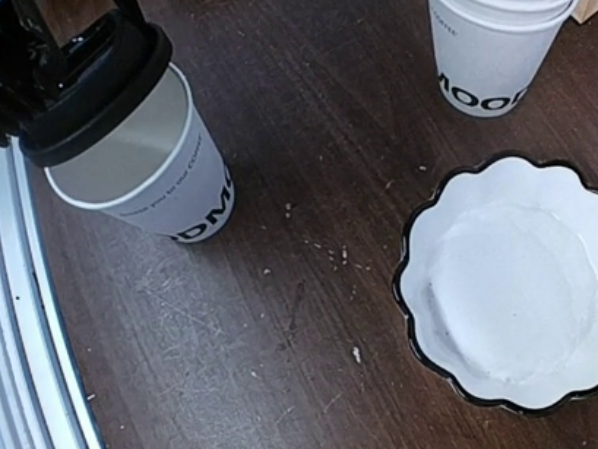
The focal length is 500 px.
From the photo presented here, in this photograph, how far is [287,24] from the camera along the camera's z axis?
0.37 meters

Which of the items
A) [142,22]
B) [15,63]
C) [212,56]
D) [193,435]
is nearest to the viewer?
[15,63]

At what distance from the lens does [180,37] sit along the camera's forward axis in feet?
1.28

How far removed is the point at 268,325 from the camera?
302mm

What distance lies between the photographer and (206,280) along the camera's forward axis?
12.55 inches

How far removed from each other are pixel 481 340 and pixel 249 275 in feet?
0.48

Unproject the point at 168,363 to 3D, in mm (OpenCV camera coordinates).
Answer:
(-84, 90, 306)

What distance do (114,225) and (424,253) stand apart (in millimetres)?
218

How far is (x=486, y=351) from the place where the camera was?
0.862 feet

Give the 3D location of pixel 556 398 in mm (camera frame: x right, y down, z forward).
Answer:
(130, 88, 217)

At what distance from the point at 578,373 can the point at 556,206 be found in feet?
0.33

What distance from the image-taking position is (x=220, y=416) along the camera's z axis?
290mm

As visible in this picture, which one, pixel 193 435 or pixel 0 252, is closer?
pixel 193 435

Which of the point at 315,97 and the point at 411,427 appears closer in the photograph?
the point at 411,427

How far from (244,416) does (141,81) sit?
0.664 ft

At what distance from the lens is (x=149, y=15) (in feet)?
1.33

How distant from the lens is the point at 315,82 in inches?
13.72

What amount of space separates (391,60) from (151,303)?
9.41 inches

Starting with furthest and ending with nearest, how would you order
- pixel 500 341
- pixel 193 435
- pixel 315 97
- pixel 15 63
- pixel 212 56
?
1. pixel 212 56
2. pixel 315 97
3. pixel 193 435
4. pixel 500 341
5. pixel 15 63

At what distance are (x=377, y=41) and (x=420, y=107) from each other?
65 mm

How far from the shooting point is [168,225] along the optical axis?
27.4cm

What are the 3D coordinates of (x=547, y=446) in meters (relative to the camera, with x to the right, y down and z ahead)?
(0.145, 0.130, 0.246)

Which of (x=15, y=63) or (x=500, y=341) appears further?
(x=500, y=341)
